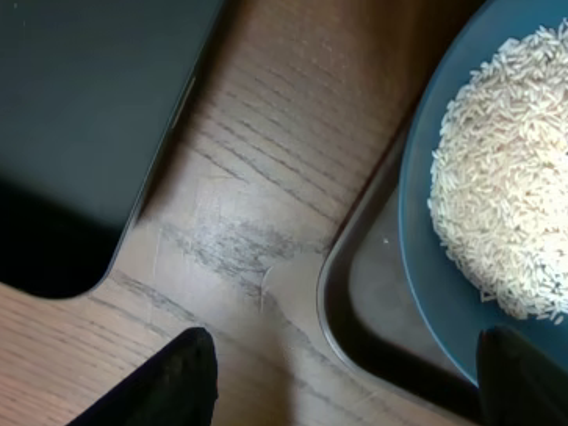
Q: Based on the image, should the gripper go left or right to retreat from the rice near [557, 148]?
A: Left
Q: Is it true that advancing the gripper 24 cm would make its fingertips undershoot the rice?
A: No
